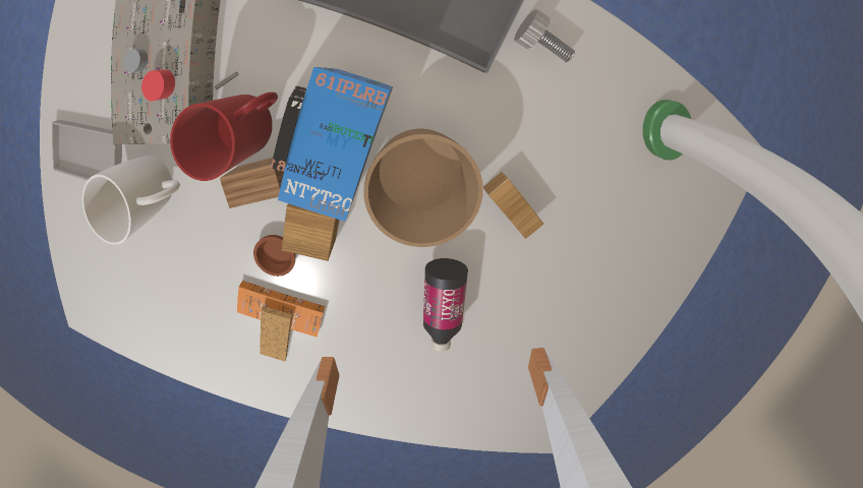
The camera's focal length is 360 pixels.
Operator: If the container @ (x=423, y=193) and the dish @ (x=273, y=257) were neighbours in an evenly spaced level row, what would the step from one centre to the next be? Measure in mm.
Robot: 231 mm
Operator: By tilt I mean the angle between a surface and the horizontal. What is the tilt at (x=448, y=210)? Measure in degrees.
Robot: 85 degrees
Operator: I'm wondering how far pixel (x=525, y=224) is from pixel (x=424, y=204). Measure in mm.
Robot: 134 mm
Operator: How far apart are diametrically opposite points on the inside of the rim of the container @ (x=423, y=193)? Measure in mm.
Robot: 116 mm
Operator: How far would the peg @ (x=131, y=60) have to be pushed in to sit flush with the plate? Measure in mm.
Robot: 16 mm
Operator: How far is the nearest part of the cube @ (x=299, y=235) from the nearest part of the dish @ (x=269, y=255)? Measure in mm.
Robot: 12 mm
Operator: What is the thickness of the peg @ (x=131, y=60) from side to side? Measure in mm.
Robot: 28 mm
